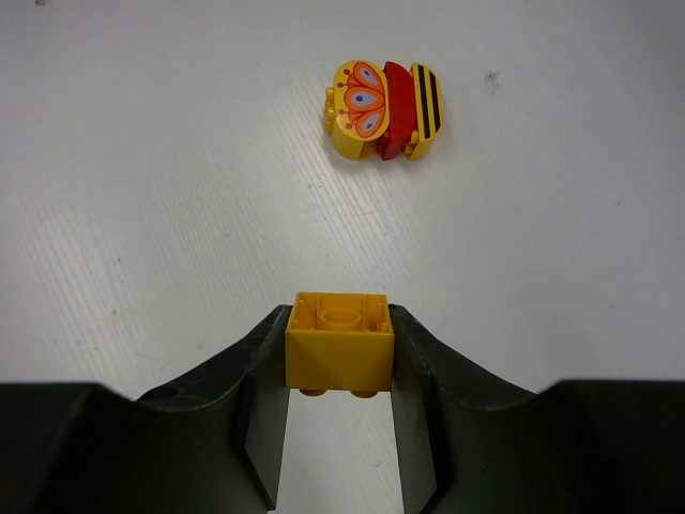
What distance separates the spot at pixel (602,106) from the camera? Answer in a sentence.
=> The camera is separated from the spot at pixel (602,106) by 348 millimeters.
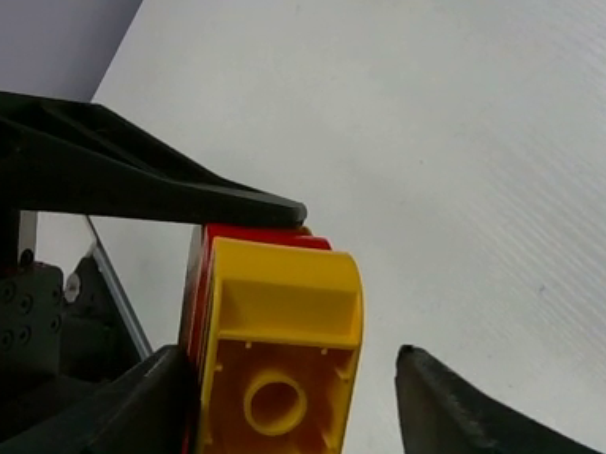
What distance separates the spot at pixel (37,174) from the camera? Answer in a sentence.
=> The camera is separated from the spot at pixel (37,174) by 140 millimeters.
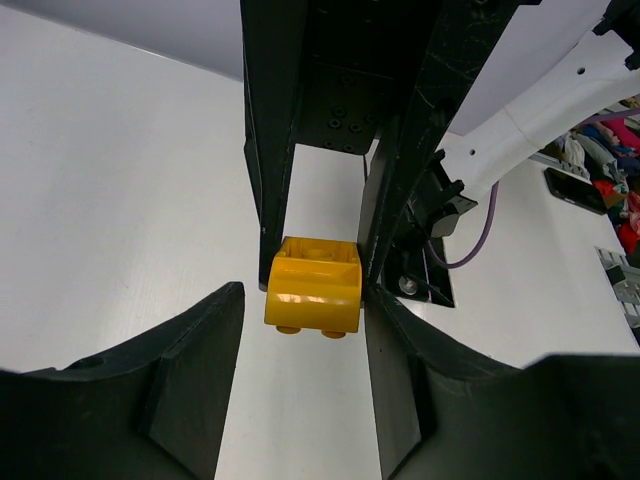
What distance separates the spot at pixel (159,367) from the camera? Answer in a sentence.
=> The camera is separated from the spot at pixel (159,367) by 73 millimeters.
